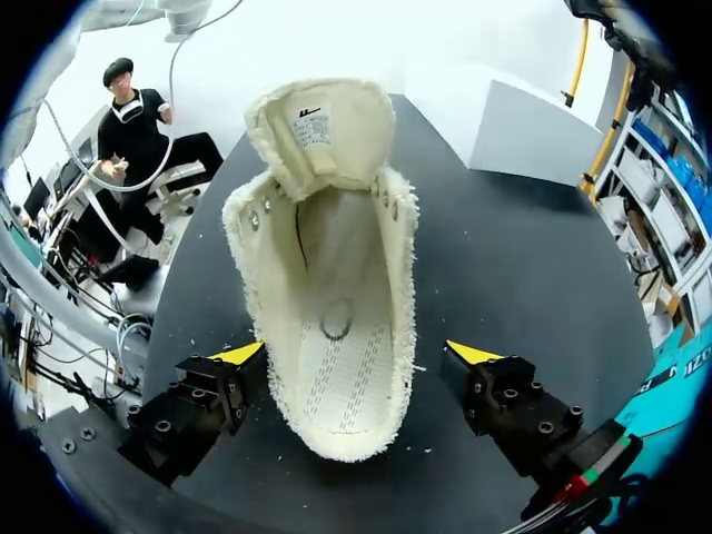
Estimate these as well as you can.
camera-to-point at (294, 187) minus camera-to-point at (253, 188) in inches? 1.1 in
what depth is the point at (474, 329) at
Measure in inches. 6.5 in
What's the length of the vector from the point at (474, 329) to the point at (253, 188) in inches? 7.1 in
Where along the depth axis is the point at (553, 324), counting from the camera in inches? 6.3 in
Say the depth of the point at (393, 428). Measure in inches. 3.7 in
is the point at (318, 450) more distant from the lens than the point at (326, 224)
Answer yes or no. No
